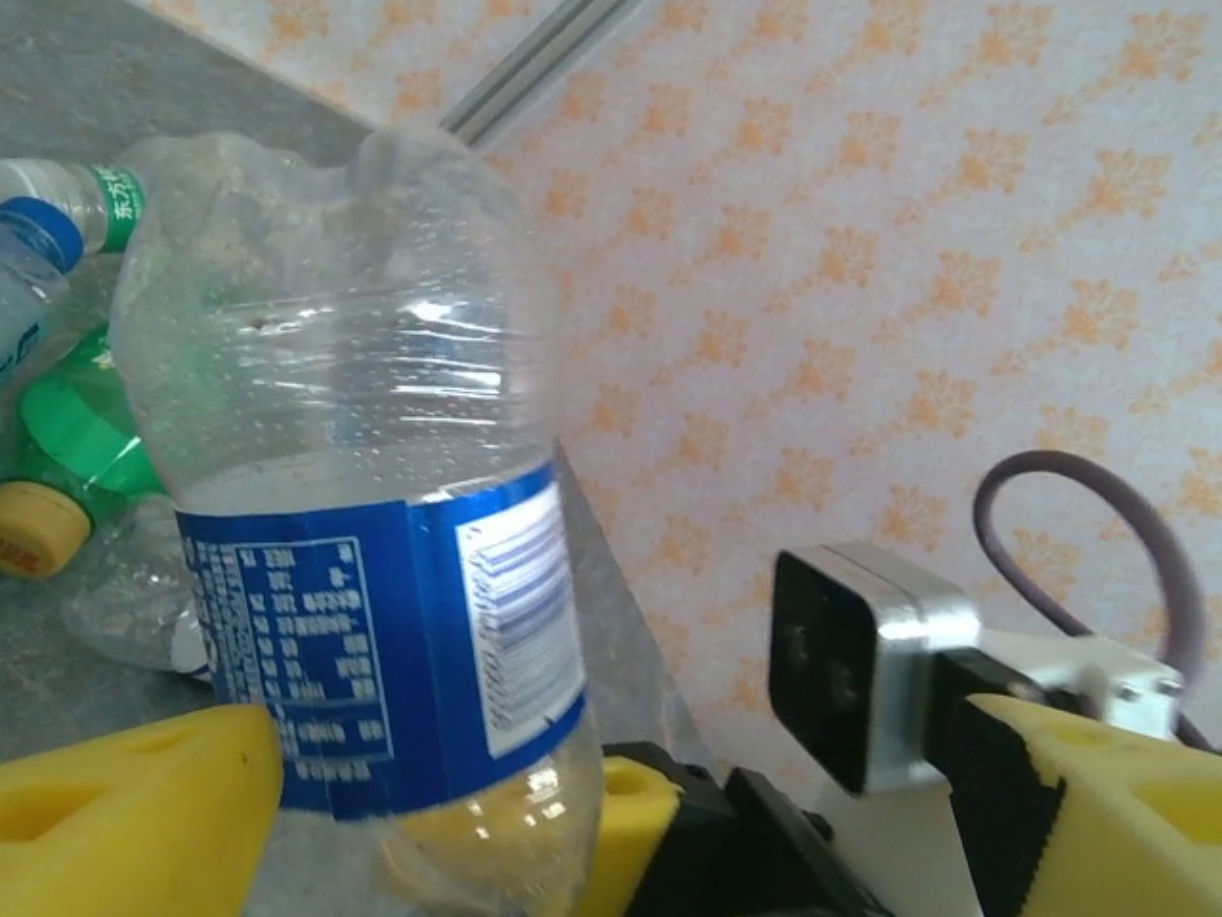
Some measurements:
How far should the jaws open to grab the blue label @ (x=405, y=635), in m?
Looks like 0.050m.
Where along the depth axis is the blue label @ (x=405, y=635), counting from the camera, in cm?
The blue label @ (x=405, y=635) sits about 9.4cm away.
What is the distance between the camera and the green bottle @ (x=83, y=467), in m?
Its depth is about 0.261m.
